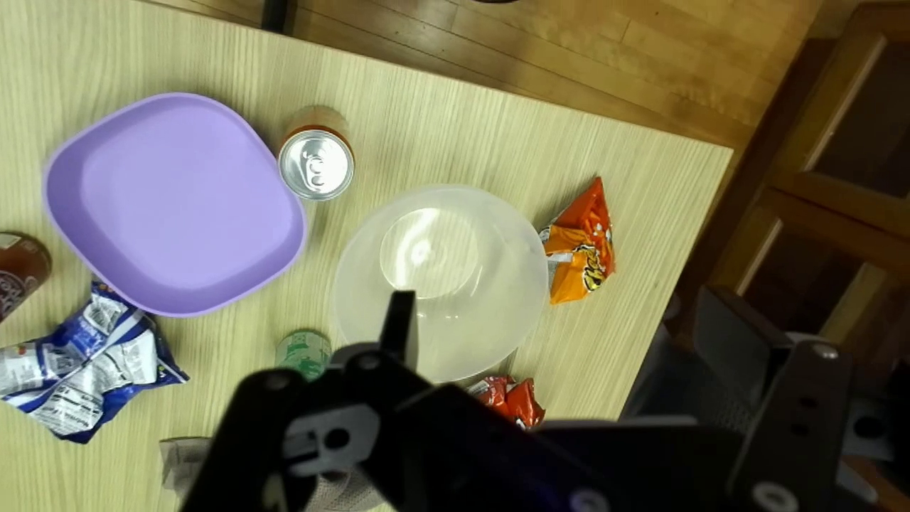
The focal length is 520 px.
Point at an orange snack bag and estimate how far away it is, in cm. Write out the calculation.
Position in the image: (576, 237)
Endpoints: (571, 202), (585, 296)
Apparent size = sqrt((585 - 571)^2 + (296 - 202)^2) = 95 px
Physical size ≈ 9.8 cm
Depth = focal length * physical size / apparent size = 520 * 9.8 / 95 = 53.6 cm
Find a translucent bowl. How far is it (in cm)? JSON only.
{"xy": [446, 244], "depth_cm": 55.0}
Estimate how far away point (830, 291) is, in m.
1.154
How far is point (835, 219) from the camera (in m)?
1.161
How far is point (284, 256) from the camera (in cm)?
49.6
